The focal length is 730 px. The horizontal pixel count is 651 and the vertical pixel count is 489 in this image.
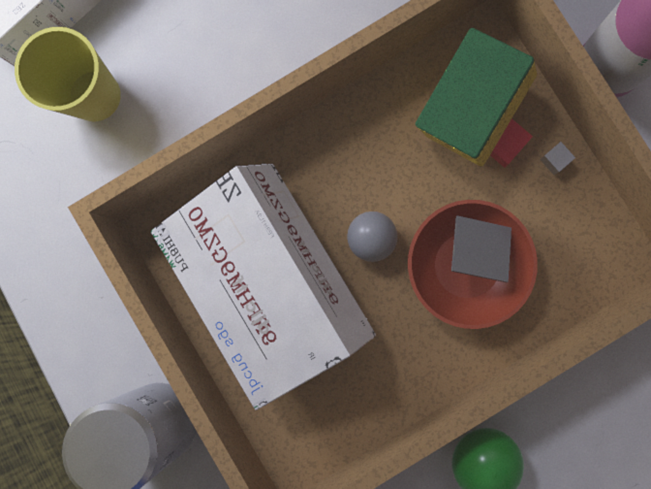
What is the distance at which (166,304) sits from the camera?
62.0 cm

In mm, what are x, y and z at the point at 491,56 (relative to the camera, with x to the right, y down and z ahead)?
(129, -145, 561)

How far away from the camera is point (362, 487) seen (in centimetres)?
53.8

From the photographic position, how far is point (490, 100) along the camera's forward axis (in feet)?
1.83

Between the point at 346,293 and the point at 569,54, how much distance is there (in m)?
0.25

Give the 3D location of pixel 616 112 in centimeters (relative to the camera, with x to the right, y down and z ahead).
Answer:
(22.0, -10.0, 54.4)

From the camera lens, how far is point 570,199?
24.12 inches

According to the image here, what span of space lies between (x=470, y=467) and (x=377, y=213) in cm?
21.0

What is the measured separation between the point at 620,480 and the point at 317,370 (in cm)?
27.8

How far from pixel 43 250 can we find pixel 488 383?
395 millimetres

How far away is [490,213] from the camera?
59.5 centimetres

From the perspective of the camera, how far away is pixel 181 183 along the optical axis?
2.075ft

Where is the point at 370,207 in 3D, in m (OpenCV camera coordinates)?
(0.039, -0.032, 0.624)

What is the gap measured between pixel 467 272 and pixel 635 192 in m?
0.15

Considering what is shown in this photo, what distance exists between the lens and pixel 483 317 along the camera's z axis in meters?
0.59

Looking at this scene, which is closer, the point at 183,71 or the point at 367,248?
the point at 367,248

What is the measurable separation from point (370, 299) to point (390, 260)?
3.7 cm

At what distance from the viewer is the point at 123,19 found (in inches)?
25.69

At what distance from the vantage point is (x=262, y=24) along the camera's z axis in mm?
644
